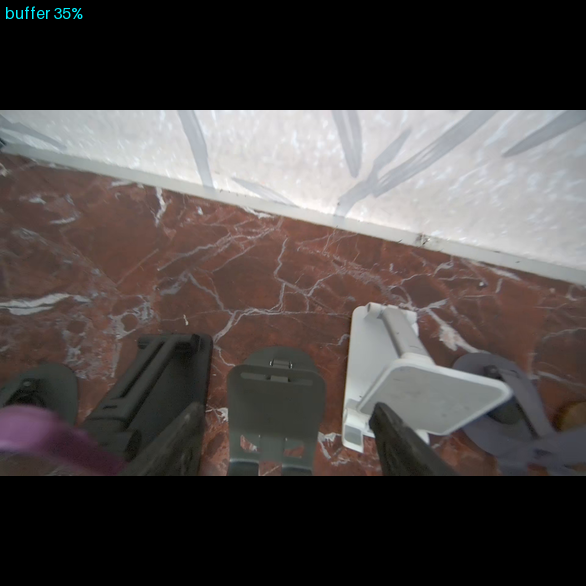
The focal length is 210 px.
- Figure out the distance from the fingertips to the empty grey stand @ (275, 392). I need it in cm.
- about 2.6 cm
